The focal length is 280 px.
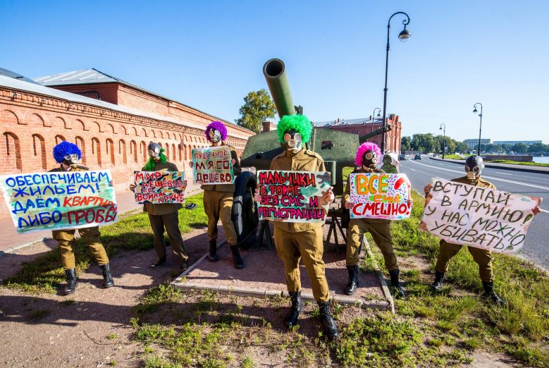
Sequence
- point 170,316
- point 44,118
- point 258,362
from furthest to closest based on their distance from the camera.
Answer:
point 44,118 → point 170,316 → point 258,362

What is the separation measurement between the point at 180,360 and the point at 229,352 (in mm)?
423

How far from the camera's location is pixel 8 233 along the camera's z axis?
659 cm

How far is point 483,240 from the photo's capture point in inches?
131

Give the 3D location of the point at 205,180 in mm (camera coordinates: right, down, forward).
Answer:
(-1057, -59, 4347)

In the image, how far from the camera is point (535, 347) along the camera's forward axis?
8.64 feet

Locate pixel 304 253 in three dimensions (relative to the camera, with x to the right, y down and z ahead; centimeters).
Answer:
(30, 68, 276)

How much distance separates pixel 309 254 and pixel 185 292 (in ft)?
6.30

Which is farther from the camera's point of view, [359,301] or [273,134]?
[273,134]

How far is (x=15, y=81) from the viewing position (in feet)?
33.7

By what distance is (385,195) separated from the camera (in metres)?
3.50

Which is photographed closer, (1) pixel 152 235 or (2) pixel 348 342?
(2) pixel 348 342

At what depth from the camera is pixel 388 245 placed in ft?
11.7

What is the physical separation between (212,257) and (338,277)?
201 centimetres

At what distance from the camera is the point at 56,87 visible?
18010 mm

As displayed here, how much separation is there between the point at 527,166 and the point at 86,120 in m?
37.4

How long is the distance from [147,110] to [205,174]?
61.7 ft

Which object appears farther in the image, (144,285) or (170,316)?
(144,285)

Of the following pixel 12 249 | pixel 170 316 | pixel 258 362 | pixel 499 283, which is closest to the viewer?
pixel 258 362

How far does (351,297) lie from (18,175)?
4.43 metres

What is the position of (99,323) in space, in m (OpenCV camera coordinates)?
(-1.93, 1.54, 3.13)

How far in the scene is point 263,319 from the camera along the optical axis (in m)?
3.00

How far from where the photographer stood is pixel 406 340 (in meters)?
2.71
